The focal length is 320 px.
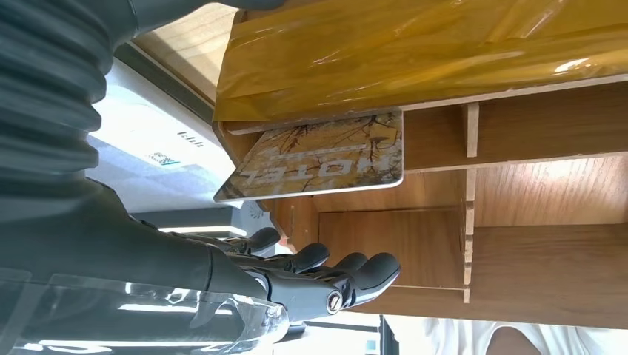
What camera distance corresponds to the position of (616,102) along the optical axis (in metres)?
0.115

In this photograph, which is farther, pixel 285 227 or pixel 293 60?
pixel 285 227

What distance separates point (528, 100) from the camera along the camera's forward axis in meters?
0.126

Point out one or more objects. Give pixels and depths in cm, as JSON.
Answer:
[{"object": "room key card", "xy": [326, 155], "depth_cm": 10.1}]

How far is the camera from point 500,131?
125mm

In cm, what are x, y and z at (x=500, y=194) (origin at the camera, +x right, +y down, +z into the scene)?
(11.9, 0.8, 20.2)

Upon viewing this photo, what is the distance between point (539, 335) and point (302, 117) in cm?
76.8

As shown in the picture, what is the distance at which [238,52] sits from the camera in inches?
5.85

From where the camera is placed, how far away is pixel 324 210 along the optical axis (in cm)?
24.5

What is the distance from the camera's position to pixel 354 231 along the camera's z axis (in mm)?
233

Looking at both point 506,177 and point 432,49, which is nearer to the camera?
point 432,49

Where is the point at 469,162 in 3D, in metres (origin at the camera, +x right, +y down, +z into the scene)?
(0.062, -0.008, 0.126)

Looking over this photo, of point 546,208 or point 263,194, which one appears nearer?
point 263,194

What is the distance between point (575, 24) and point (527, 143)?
1.60 inches

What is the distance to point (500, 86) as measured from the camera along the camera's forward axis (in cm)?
10.2

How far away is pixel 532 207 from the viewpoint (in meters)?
0.204

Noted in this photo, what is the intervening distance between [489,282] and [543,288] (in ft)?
0.102

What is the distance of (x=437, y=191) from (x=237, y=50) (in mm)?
148
